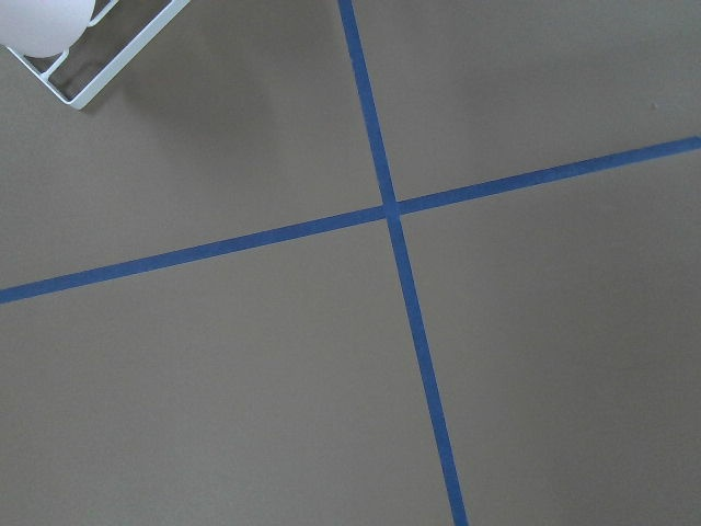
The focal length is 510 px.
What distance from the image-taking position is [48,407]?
372 mm

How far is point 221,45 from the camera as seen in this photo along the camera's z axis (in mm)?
368

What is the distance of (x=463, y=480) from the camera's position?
378 millimetres

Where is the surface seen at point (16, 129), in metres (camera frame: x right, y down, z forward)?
(-0.241, -0.098, 0.367)

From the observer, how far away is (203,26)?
36.7 cm

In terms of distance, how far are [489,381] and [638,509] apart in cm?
14.9

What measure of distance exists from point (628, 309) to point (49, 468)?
44.2 centimetres

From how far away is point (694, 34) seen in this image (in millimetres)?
373

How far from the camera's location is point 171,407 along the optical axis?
37.3 centimetres

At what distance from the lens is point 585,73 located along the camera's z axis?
1.221 feet

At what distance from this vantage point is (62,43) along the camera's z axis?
0.926ft

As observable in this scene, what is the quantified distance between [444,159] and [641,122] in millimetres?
148

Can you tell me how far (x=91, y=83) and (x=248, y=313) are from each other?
19.6 cm

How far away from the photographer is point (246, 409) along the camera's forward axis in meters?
0.37

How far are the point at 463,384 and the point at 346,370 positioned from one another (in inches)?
3.43

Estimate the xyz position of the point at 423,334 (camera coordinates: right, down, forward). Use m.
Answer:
(0.053, 0.051, 0.375)

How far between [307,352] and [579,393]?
0.670ft

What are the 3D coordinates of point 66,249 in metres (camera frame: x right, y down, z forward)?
(-0.207, -0.012, 0.369)
